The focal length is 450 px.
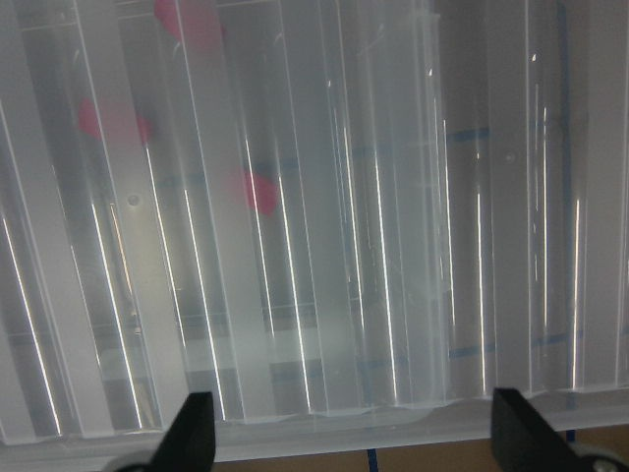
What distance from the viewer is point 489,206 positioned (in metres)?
0.316

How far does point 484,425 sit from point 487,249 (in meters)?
0.141

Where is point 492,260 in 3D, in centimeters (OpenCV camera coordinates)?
(12.3, 1.9, 32.4)

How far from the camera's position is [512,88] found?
29.9cm

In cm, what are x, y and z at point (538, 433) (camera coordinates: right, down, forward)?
(5.6, 5.1, 11.6)

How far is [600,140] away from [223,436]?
13.68 inches

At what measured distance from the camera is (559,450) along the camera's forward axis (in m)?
0.107

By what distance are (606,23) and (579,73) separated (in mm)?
33

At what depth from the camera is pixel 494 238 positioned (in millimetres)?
321

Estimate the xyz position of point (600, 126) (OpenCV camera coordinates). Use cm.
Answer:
(18.7, -7.1, 30.2)

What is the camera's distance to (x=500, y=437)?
13.8cm

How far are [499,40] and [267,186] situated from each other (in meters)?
0.179

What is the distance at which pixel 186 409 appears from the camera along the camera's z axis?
0.131 metres

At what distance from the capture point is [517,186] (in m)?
0.312

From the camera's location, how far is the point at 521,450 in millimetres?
122

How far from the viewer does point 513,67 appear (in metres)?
0.296

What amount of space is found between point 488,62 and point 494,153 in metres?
0.059
